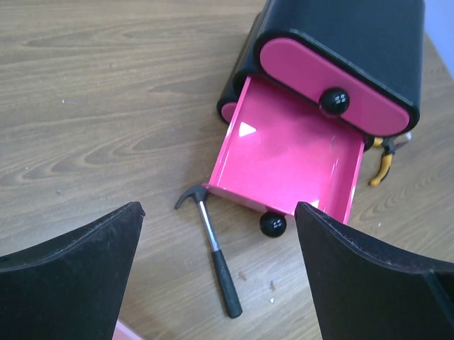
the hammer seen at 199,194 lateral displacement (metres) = left by 0.030
